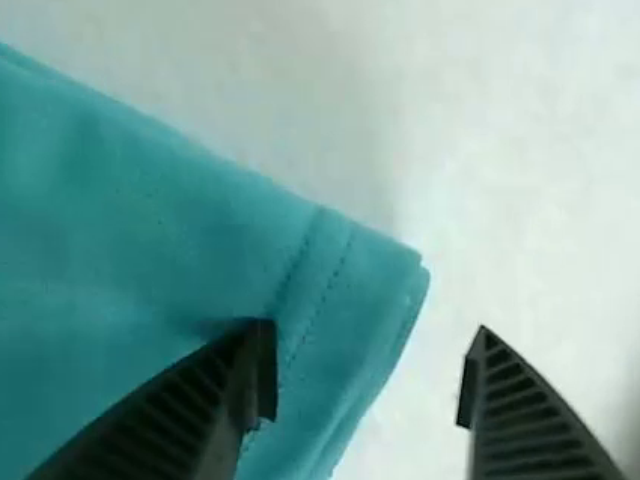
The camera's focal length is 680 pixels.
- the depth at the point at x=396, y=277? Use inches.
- The point at x=396, y=277 is at a depth of 5.6 inches.
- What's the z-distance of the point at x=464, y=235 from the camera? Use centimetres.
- The camera sees the point at x=464, y=235 at a depth of 15.8 centimetres.
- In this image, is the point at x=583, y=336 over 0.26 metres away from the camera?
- no
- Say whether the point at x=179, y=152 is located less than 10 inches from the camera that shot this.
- yes
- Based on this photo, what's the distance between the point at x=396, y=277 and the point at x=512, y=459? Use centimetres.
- Taking depth into account, the point at x=396, y=277 and the point at x=512, y=459 are 5.4 centimetres apart.
